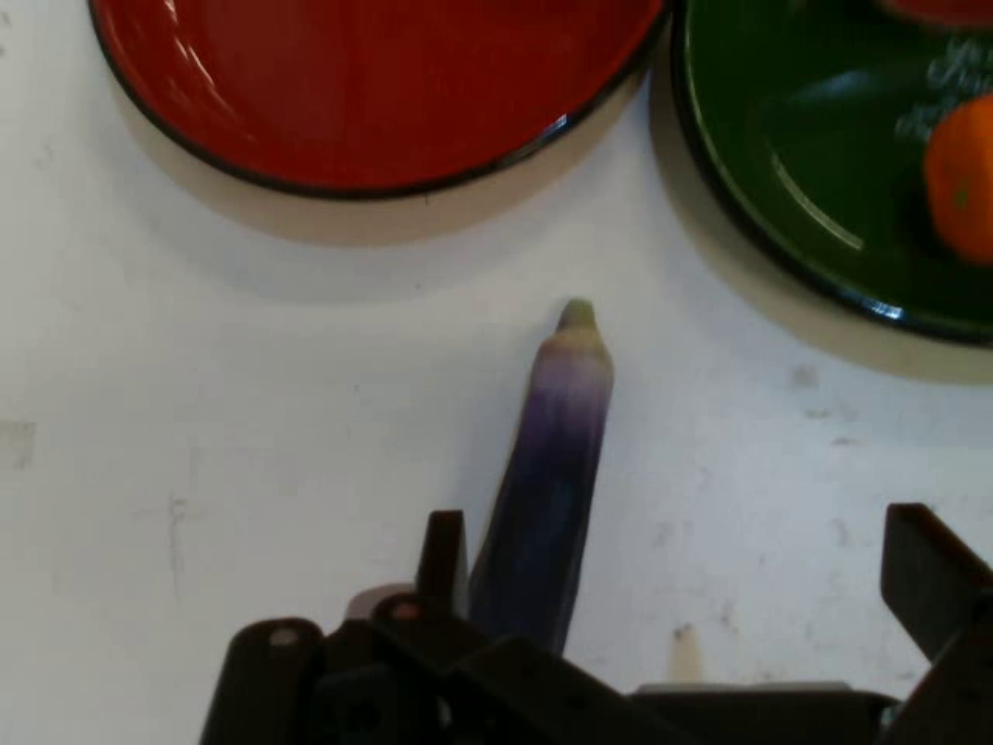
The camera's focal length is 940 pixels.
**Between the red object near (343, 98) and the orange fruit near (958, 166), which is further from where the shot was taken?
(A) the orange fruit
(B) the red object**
(B) the red object

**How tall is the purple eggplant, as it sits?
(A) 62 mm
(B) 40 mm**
(B) 40 mm

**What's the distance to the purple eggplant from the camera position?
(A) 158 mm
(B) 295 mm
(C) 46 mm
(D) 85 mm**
(B) 295 mm

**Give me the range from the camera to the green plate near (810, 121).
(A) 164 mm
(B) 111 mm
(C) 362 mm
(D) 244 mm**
(C) 362 mm

